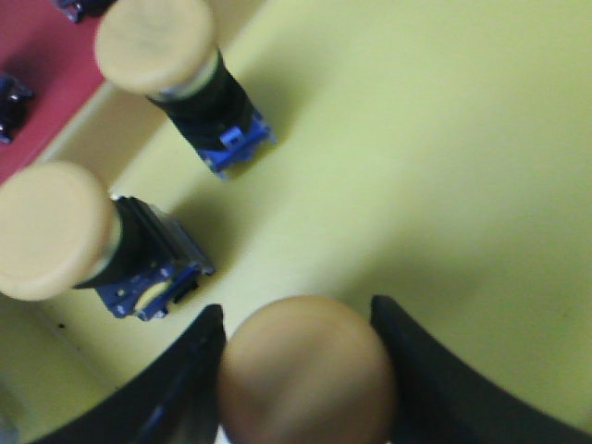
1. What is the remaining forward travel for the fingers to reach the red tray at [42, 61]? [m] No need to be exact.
0.15
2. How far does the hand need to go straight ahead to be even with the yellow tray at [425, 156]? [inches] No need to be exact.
3
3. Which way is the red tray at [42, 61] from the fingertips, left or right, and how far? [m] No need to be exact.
0.13 left
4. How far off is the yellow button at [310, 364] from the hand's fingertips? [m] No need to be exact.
0.03
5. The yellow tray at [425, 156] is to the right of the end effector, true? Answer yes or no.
Yes.
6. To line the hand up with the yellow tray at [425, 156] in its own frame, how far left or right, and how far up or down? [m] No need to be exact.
0.05 right, then 0.03 up
